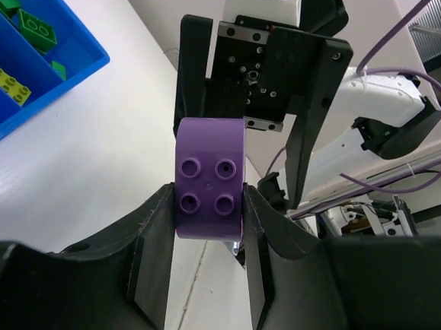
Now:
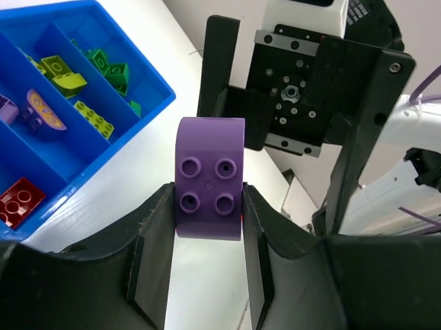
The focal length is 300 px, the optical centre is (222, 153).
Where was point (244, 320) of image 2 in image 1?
[193, 291]
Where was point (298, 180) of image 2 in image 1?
hidden
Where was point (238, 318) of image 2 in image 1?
[188, 289]
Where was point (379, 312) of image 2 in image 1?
on the gripper
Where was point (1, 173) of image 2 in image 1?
out of view
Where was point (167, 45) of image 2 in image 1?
out of view
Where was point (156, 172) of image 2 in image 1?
[89, 143]
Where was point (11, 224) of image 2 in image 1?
out of view
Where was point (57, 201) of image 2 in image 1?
out of view
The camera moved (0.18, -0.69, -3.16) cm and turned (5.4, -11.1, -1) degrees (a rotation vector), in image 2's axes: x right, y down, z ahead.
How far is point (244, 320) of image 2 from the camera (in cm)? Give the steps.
In image 1: (193, 291)
Lens distortion: small
With the camera's turn undone = (193, 291) rotated by (-5.4, 11.1, 1) degrees = (249, 327)
Shift in y = 327 - 320 = 7 px, too small to triangulate
Depth ≈ 50.2 cm
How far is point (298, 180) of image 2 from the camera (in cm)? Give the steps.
In image 1: hidden, so can't triangulate
Depth ≈ 97.2 cm
